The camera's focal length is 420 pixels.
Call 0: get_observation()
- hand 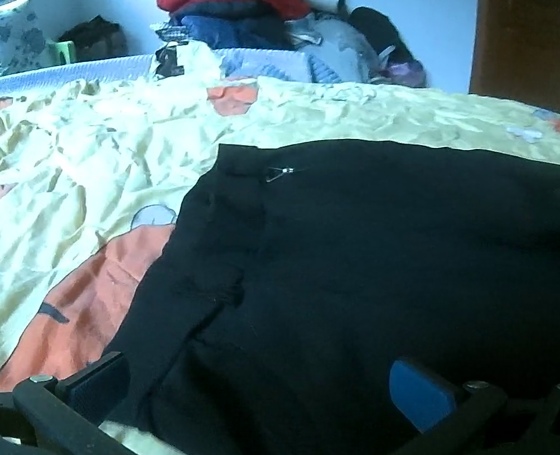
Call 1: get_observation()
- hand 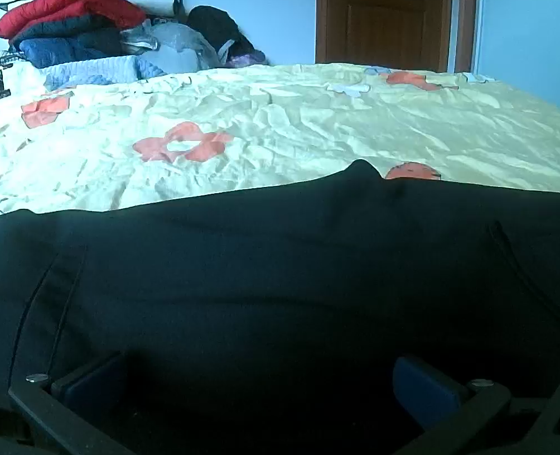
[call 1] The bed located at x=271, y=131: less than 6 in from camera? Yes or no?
no

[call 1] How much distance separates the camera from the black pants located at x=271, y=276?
6.8 in

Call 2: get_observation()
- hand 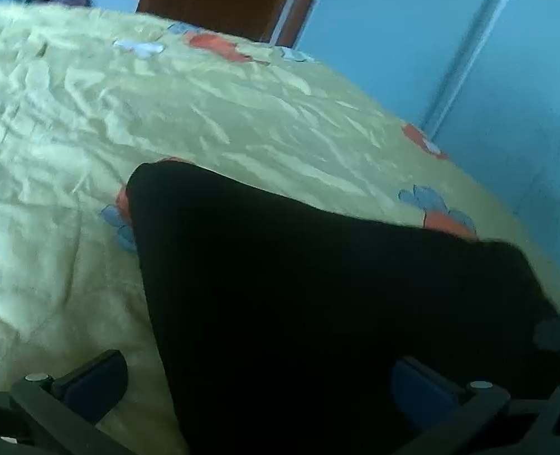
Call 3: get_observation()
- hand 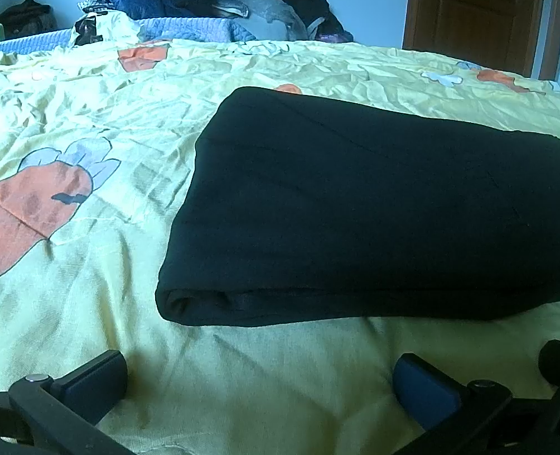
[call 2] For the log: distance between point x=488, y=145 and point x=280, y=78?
21.5 in

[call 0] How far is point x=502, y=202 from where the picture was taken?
11.8 in

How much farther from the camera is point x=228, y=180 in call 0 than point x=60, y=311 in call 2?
7.9 in

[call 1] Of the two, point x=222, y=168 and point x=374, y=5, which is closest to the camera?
point x=222, y=168

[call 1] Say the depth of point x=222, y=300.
6.3 in

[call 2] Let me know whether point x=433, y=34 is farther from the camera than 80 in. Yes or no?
no

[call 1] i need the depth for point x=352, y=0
85.3 in

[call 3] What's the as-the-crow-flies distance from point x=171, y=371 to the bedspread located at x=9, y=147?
10.8 in

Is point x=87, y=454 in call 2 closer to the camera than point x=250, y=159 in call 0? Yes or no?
yes

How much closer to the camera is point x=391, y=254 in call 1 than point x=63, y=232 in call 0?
4.4 in

